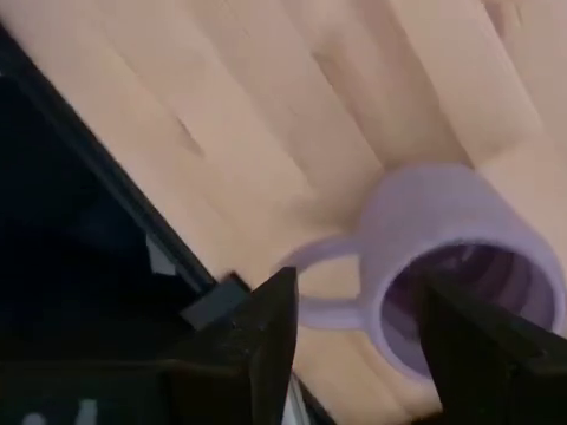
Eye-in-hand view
Going 7.5 centimetres along the direction the fingers point: short of the purple mug at (440, 223) still? True or false?
false
For a straight-on approach to the handle at (324, 313), what lateral and vertical repositioning does the gripper need first? In centimetres, please.
left 1.0 centimetres / down 4.5 centimetres
Report the distance the handle at (324, 313) lies ahead of the fingertips along the gripper's heading. In centimetres, please.
4.8 centimetres
For this frame, decide whether the end effector is aligned with the purple mug at (440, 223) to within 2 centimetres. True or false?
false
